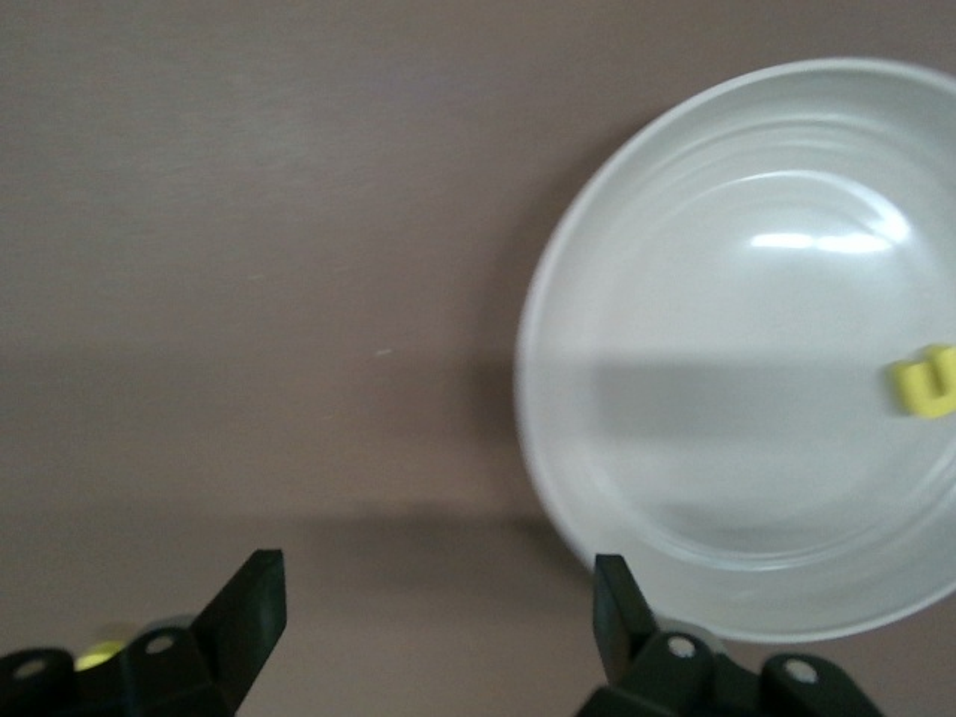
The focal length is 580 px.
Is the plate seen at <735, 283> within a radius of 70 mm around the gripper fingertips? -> no
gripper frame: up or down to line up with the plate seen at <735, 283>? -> up
